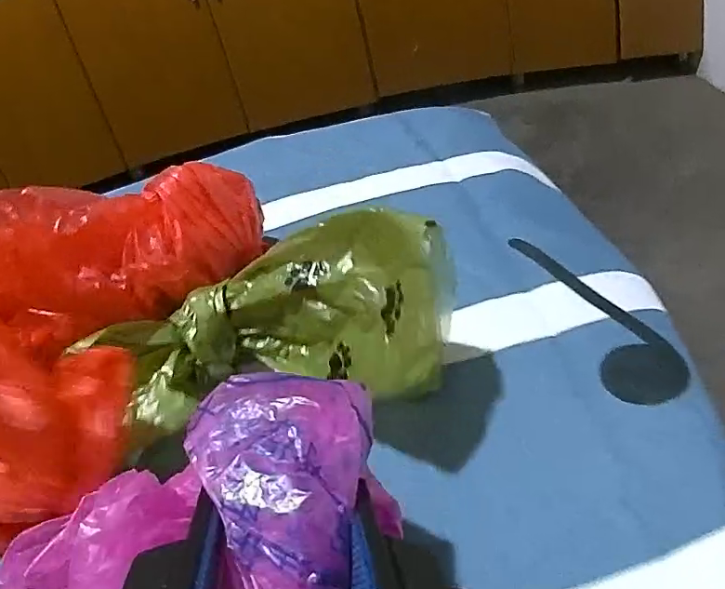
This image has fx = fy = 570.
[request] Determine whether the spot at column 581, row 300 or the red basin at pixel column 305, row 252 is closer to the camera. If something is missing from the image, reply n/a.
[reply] n/a
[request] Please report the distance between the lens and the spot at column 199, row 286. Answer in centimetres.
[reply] 24.4 centimetres
